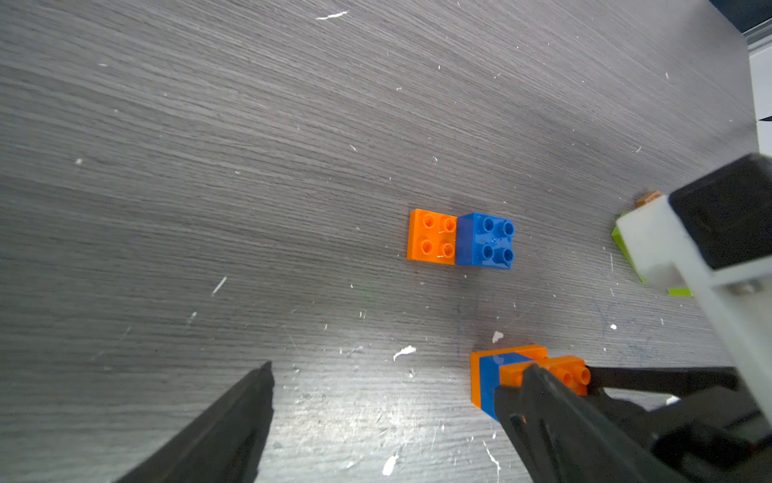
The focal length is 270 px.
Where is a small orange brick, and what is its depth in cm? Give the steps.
Location: (432, 227)
Edge pixels: (430, 261), (434, 212)
Size in the image = √((434 − 430)² + (261 − 212)²) = 49 px
Real size ≈ 3.2 cm
Distance = focal length × real size / size in the image = 270 × 3.2 / 49 = 17.6 cm
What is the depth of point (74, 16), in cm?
13.1
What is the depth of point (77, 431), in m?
0.116
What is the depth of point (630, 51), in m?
0.326
